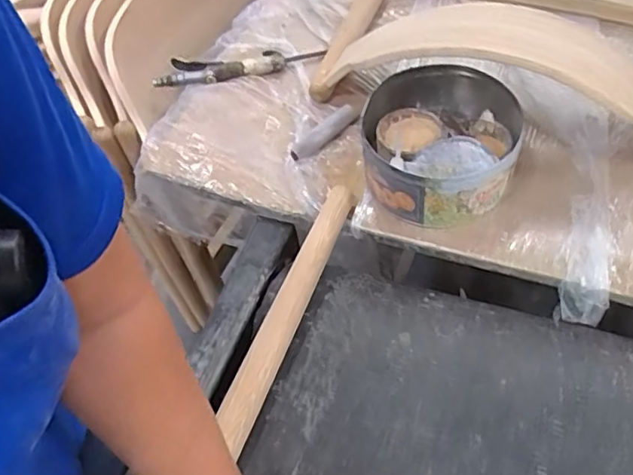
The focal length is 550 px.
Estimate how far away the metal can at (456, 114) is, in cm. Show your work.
Endpoints: (361, 143), (522, 143)
Actual span ≈ 20.0 cm
Span in the image = 522 - 361 = 161 px
Depth = focal length × actual span / span in the image = 550 × 20.0 / 161 = 68.3 cm
